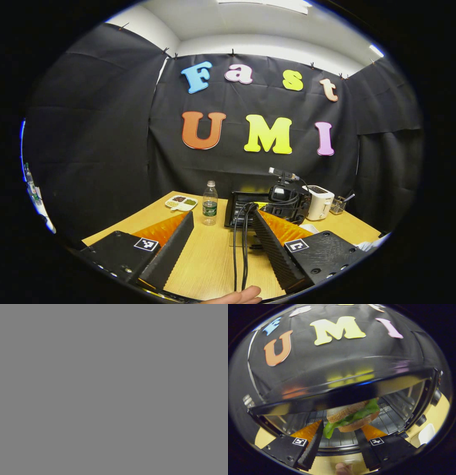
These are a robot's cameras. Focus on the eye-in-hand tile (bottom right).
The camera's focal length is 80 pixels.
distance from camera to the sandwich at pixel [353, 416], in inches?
3.9 inches

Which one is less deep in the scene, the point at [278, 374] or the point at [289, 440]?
the point at [289, 440]

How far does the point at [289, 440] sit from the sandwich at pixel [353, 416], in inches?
3.7 inches

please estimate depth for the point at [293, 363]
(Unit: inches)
16.4 inches

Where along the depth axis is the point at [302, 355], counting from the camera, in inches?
16.1 inches

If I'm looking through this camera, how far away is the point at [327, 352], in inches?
16.5 inches

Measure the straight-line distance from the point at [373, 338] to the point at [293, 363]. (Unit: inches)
23.5 inches

